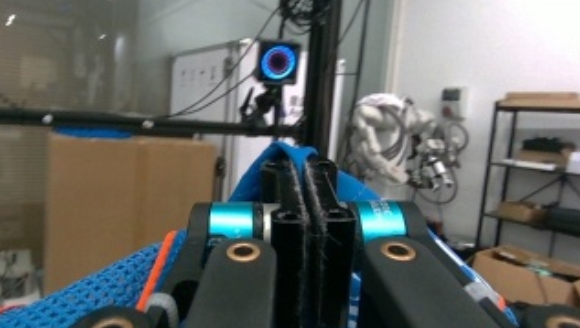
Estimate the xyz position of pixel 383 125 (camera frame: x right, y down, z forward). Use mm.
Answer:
(696, -291, 3089)

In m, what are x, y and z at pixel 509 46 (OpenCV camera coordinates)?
(1.700, -0.914, 3.256)

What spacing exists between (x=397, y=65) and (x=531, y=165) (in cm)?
162.2

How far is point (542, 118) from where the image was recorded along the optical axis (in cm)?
310.1

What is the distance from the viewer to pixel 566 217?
2823mm

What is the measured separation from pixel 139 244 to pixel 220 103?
83.1cm

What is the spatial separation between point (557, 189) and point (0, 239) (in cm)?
371.0

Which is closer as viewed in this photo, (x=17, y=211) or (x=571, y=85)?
(x=17, y=211)

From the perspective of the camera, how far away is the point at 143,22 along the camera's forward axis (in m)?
2.484

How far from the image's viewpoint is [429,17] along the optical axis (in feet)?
12.422

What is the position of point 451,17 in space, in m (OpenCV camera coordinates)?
(1.400, -1.285, 3.621)

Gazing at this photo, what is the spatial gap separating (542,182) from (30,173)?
3.518 metres

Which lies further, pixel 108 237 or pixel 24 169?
pixel 24 169

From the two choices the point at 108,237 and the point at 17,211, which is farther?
the point at 17,211

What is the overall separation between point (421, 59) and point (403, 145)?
1.154m

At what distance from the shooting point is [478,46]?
3.432 meters

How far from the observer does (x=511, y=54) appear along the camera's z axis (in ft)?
10.628

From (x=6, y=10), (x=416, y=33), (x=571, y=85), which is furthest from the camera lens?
(x=416, y=33)

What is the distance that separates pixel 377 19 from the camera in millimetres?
3880

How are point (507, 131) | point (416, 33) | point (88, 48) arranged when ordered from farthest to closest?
point (416, 33)
point (507, 131)
point (88, 48)

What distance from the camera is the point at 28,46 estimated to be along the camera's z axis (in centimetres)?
208.6

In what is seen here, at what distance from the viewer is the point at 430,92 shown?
3.751 m

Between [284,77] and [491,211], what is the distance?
2.672 metres
